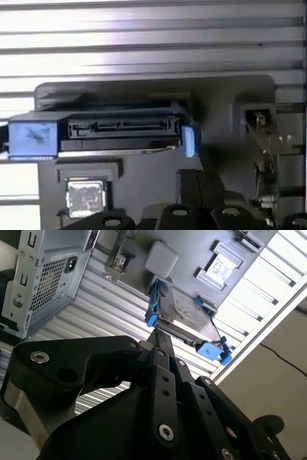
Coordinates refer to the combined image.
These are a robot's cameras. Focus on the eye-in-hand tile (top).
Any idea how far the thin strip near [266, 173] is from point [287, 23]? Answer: 0.139 m
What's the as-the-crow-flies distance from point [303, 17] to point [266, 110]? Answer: 0.099 m
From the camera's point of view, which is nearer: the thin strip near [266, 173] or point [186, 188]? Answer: Point [186, 188]
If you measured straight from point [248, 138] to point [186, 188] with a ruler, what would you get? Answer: 0.238 m
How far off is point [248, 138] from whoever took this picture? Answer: 0.377 m
